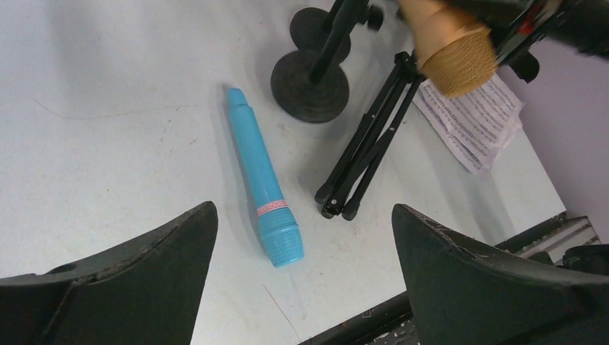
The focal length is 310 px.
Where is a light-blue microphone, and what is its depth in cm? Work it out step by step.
Location: (264, 187)
Edge pixels: (238, 88), (288, 263)
Size in the image = √((288 − 238)² + (263 − 88)²) = 182 px
Physical size ≈ 22.9 cm
Distance = focal length × physical size ÷ size in the image = 310 × 22.9 ÷ 182 = 39.0 cm
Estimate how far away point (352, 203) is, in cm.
38.6
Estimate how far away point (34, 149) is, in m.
0.306
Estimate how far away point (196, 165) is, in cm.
36.8
